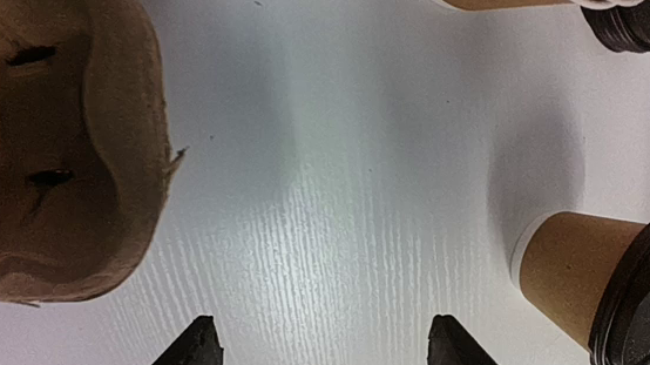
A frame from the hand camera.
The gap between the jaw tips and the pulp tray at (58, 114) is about 12 cm.
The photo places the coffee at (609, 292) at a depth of 15 cm.
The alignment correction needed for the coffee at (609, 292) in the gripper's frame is 13 cm right and 4 cm down.
